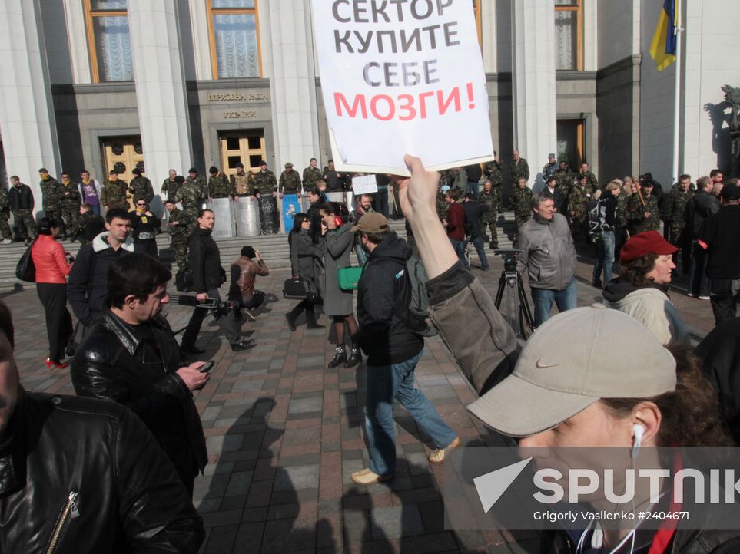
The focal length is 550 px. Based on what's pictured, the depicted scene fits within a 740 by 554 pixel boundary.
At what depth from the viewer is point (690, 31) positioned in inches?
549

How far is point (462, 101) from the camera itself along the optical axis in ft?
7.33

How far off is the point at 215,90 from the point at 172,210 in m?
7.04

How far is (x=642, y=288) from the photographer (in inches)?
119

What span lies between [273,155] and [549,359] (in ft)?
60.0

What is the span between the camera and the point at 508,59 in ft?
60.8

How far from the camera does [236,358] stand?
686cm

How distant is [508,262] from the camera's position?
19.5 feet

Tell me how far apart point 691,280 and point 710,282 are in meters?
2.60

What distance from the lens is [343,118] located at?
87.1 inches

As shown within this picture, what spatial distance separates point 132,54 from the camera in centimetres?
1653

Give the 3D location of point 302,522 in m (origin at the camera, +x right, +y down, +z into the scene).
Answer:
(-0.41, 1.51, 3.53)

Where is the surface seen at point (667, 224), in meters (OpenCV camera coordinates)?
(5.92, -1.05, 10.58)

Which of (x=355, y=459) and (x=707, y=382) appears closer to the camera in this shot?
(x=707, y=382)

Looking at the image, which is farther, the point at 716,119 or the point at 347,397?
the point at 716,119

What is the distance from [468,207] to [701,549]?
10.4 metres

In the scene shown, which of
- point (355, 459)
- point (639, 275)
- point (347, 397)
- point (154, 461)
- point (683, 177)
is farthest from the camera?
point (683, 177)

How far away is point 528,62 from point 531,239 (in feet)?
41.3

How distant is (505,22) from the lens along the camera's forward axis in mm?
18153

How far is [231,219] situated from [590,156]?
12763 mm

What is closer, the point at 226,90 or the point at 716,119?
the point at 716,119

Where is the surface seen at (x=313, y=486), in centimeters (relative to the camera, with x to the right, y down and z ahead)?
(-38, 143, 391)

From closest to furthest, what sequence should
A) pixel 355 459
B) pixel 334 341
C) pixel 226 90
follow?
pixel 355 459
pixel 334 341
pixel 226 90
